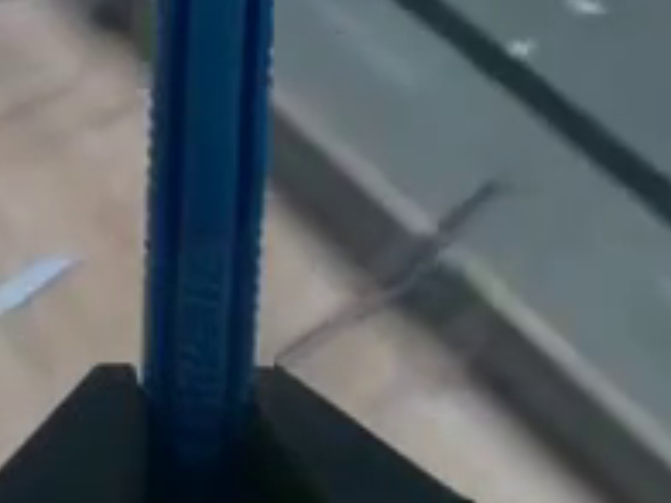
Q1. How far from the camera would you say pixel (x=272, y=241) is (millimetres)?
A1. 451

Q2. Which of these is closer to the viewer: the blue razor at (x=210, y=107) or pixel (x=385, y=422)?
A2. blue razor at (x=210, y=107)

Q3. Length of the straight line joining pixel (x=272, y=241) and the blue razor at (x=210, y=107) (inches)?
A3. 14.2

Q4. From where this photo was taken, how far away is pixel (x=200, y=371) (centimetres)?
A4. 9.4

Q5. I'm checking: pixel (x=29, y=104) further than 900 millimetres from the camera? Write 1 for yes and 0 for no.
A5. 0

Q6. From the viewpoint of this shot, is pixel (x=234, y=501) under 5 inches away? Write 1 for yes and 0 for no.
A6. 1

